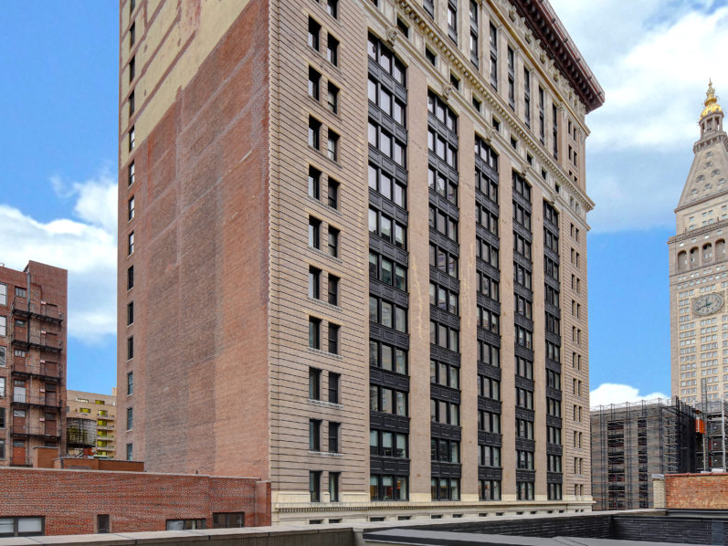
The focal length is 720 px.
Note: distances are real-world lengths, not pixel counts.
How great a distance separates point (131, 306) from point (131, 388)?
19.4 ft

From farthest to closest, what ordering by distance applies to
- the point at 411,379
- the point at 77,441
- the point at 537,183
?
the point at 537,183 → the point at 77,441 → the point at 411,379

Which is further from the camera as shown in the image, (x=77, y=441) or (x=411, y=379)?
(x=77, y=441)

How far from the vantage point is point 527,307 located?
61065mm

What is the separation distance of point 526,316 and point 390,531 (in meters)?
51.7

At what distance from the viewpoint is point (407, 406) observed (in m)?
43.7

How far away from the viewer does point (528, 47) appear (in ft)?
218

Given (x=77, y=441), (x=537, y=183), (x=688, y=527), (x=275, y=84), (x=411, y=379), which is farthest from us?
(x=537, y=183)

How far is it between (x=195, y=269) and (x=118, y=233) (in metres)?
16.0

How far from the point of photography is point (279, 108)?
3713 cm

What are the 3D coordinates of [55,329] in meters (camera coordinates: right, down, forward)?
(-33.48, 6.12, 79.07)

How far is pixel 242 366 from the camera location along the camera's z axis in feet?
120

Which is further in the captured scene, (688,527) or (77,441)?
(77,441)

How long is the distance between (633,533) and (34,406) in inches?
2505

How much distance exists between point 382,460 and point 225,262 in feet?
46.6

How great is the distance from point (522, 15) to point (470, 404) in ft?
122

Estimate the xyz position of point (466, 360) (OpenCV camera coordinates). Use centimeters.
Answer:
(714, 609, 5007)

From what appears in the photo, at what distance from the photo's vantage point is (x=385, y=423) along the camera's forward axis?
41449 mm

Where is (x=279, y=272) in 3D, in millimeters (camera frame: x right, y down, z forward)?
(-4177, -16, 35684)

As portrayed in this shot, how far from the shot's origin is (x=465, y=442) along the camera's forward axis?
1918 inches

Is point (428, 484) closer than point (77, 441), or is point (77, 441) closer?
point (428, 484)

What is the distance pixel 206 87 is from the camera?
145 ft

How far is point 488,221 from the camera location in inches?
2218
